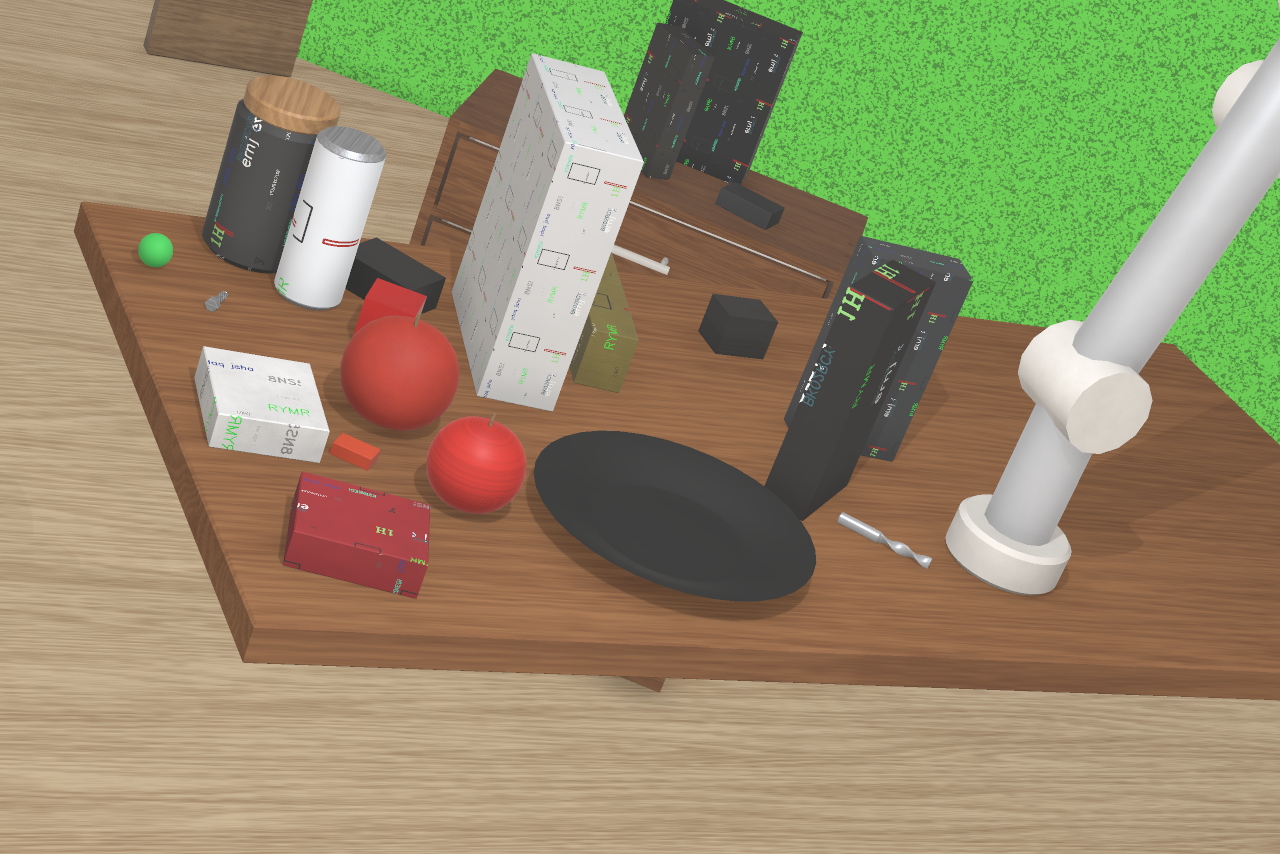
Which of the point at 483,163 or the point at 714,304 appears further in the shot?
the point at 483,163

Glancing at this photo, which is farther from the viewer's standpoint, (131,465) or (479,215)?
(131,465)

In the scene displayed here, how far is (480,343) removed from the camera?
178.3 cm

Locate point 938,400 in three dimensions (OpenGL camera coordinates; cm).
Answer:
(25.9, 2.3, -204.4)

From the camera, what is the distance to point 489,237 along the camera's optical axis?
1820 mm

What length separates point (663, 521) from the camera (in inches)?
66.29

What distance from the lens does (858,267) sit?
71.76 inches

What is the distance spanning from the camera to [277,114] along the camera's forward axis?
1755 mm

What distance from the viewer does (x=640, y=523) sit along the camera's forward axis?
1.670 metres

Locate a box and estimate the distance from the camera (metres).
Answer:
[848,386], 1.716 metres

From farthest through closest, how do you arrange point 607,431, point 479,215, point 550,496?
point 479,215 > point 607,431 > point 550,496

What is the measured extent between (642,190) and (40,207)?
1250 mm

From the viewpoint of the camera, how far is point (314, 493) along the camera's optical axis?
1.512 meters

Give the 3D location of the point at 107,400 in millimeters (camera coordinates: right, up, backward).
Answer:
(-758, 38, -3355)

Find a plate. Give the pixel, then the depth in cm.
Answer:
(675, 516), 169.6 cm

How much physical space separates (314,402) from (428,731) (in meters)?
1.370

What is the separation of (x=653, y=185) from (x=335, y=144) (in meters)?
1.335

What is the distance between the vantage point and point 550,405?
1778 millimetres

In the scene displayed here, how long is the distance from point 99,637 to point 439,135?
1978 mm
